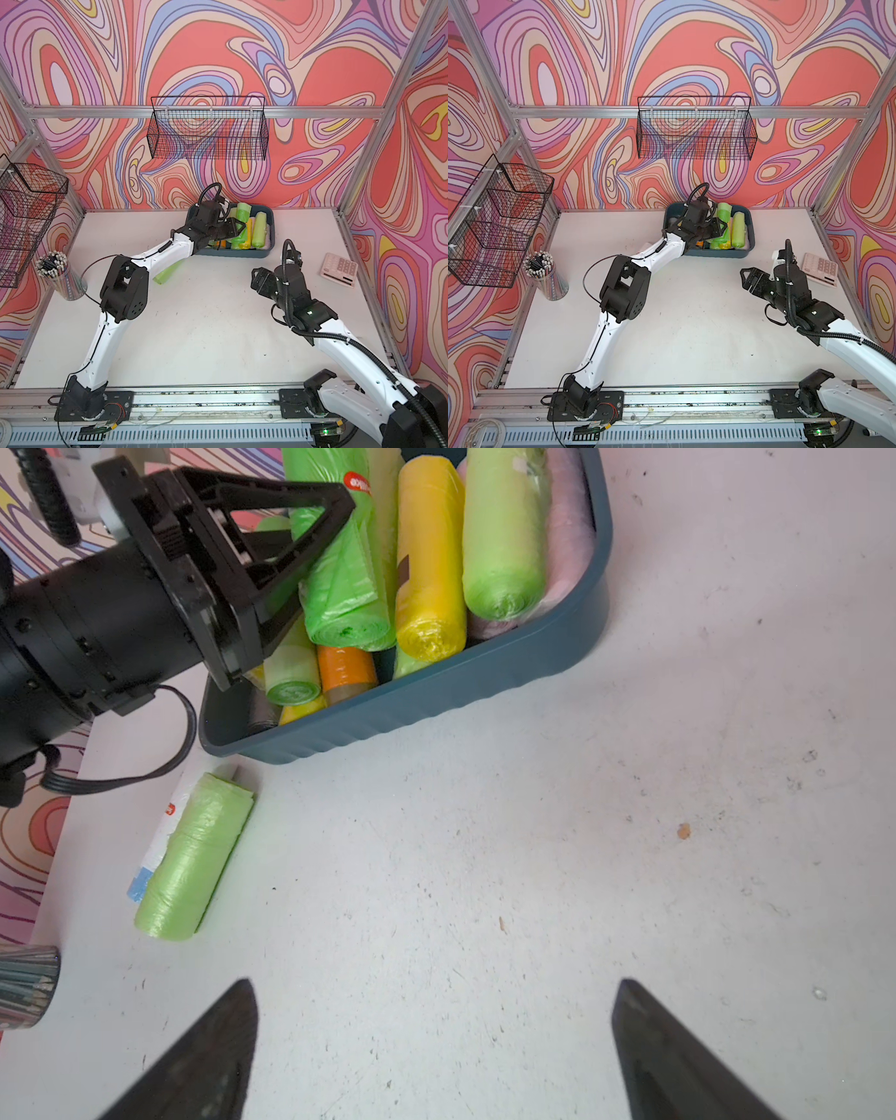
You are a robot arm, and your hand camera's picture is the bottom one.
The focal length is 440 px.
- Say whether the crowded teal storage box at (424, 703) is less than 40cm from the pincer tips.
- Yes.
